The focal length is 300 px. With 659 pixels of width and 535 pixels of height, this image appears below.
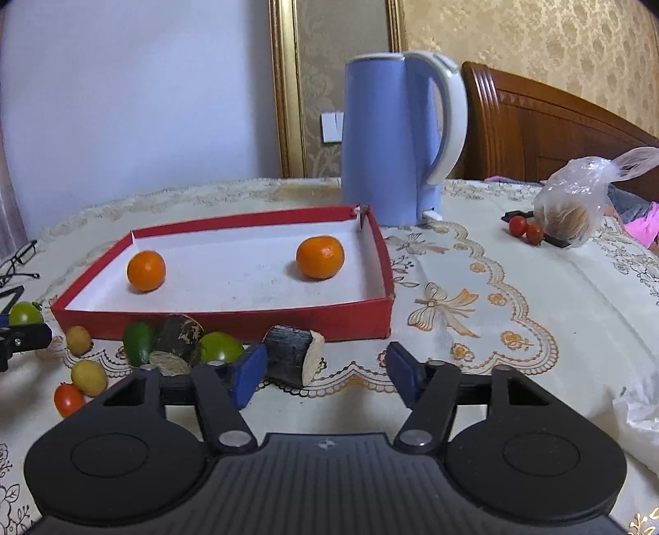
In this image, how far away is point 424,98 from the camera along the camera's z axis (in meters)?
0.321

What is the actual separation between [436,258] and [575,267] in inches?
7.24

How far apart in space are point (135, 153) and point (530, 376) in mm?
1165

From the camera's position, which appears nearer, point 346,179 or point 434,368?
point 434,368

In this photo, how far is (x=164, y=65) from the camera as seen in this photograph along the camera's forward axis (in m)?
0.739

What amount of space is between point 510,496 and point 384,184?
373 millimetres

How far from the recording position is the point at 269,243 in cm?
35.8

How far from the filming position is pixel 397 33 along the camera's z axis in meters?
0.709

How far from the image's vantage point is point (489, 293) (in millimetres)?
252

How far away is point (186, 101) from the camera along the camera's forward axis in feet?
2.680

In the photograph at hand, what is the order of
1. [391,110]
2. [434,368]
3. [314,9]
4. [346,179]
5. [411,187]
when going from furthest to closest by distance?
[314,9]
[346,179]
[411,187]
[391,110]
[434,368]

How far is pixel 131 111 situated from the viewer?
79.1 centimetres

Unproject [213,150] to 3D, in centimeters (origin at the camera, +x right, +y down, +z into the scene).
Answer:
(-36.7, -40.8, 91.2)

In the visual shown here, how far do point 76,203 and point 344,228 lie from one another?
1.143 metres

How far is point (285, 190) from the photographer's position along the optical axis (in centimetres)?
57.0

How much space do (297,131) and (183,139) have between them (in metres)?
0.394

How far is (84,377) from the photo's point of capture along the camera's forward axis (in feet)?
0.514

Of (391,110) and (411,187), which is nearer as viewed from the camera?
(391,110)

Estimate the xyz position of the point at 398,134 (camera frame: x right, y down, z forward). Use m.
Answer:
(0.089, -0.170, 0.342)

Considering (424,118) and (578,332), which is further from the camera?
(424,118)

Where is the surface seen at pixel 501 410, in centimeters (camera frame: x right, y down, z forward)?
(4.3, 3.3, 6.0)

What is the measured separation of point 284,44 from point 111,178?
0.750 metres

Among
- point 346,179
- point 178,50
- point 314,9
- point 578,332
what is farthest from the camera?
point 178,50
